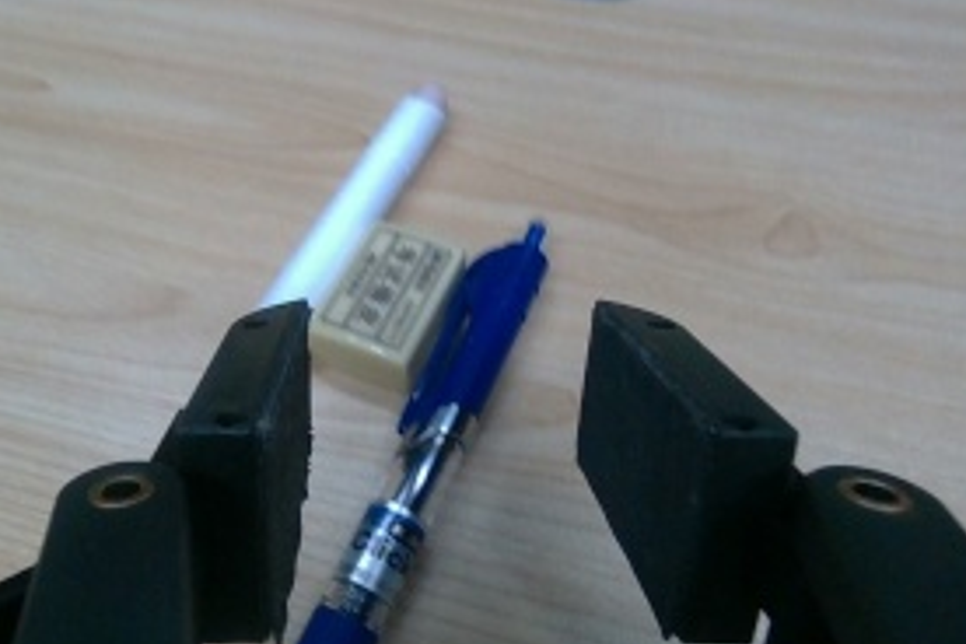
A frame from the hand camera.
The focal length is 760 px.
### I want the one farther from the camera, the white pen at (407, 134) or the blue pen at (484, 313).
The white pen

### The small pale eraser: how wide, in cm?
2.3 cm

### In the real world, how long is the small pale eraser, in cm?
3.4 cm

### Measure how far the blue pen at (484, 313) and the small pale eraser at (376, 323) are from each other. Report lengths in cm.
2.3 cm

